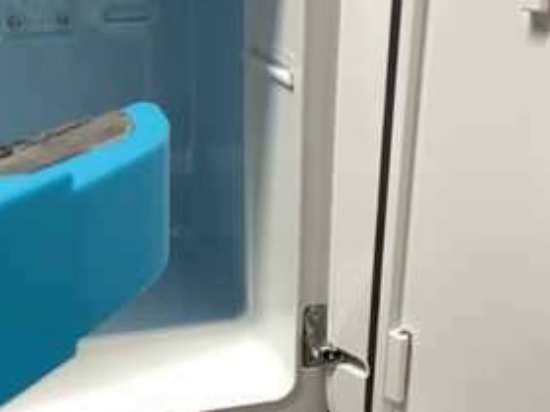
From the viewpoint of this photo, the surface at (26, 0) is 21in away.
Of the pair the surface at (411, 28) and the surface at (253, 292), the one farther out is the surface at (253, 292).
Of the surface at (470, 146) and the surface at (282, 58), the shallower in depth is the surface at (470, 146).
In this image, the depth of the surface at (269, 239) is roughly 18in.
